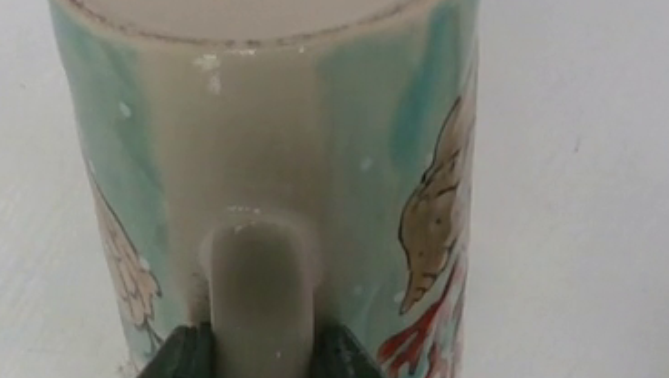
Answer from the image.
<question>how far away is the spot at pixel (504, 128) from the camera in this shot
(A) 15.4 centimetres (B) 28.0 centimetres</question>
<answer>(B)</answer>
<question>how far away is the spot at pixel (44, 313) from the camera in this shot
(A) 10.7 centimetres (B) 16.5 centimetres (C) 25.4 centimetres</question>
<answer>(C)</answer>
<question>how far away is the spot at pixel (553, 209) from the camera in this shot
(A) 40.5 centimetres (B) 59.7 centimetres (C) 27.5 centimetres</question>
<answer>(C)</answer>
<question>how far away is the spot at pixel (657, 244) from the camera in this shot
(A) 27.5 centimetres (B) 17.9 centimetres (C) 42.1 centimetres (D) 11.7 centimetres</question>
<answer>(A)</answer>
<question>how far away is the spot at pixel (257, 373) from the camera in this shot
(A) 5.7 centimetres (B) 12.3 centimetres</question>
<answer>(B)</answer>
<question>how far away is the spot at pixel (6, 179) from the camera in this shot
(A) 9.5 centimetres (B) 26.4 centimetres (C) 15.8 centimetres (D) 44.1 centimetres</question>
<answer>(B)</answer>
